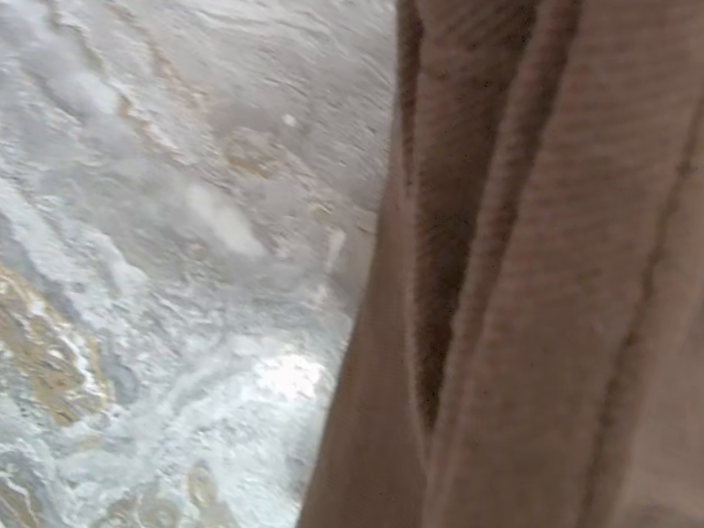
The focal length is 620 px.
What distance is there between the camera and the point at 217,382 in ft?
0.844

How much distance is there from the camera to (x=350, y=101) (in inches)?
8.66

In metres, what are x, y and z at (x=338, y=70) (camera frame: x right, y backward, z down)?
(-0.003, -0.218, -0.064)

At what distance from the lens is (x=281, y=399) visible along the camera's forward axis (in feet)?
0.839

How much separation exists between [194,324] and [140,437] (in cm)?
4.8

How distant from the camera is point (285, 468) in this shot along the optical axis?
0.264 m

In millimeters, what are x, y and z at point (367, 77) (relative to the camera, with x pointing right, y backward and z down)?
(7, -217, -62)

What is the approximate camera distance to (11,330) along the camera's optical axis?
0.261 m

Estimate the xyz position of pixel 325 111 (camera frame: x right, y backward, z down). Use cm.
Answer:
(-0.8, -22.2, -5.1)

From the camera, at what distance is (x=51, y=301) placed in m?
0.256

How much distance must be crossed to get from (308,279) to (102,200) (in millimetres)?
75

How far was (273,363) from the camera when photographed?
0.252 m

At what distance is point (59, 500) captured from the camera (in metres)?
0.279

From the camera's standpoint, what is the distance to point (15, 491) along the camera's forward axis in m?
0.280

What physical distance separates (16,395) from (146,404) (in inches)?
1.80
